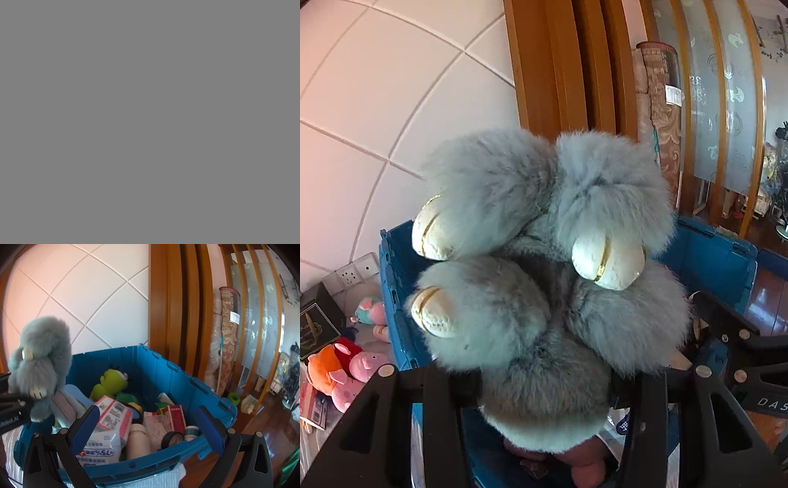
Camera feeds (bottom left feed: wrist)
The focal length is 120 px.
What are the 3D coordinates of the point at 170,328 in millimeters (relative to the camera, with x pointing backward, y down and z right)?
(-674, -276, 142)

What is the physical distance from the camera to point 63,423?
12.8 centimetres

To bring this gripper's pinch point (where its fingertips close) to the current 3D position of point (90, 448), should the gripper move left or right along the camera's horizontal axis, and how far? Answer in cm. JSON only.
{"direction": "left", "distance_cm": 8.0}

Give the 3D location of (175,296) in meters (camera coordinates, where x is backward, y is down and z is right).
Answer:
(-0.582, -0.466, 0.174)

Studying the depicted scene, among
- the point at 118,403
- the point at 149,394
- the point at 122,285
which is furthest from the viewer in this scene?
the point at 122,285

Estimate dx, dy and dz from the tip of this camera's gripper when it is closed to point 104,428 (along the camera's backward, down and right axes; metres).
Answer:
(-0.031, 0.052, -0.069)

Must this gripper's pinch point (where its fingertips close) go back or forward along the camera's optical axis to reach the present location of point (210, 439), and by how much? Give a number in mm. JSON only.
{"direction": "back", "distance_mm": 58}

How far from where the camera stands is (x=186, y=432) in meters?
0.228

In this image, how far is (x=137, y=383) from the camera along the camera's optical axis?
661 mm

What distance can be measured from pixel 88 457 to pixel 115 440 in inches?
2.03

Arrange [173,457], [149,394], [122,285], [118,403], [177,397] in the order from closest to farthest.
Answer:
[173,457], [118,403], [177,397], [149,394], [122,285]

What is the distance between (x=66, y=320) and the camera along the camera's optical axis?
0.595 meters

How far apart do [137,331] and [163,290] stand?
13.34 inches

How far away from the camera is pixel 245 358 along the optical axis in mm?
857

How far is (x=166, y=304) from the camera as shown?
63.0 centimetres

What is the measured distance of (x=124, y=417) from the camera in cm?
22.2

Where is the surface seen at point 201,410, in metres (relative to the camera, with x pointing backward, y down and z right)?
(-0.094, 0.035, 0.050)

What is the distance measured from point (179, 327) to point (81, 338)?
0.665 meters

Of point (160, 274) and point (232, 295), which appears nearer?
point (160, 274)

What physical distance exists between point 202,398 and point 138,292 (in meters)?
0.755

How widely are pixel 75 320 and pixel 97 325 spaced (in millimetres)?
166

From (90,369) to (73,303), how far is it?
490 millimetres

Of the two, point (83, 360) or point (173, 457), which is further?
point (83, 360)

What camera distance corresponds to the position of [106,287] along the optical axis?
1.900ft

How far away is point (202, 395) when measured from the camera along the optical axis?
231mm

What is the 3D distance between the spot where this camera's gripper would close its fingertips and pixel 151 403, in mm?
383
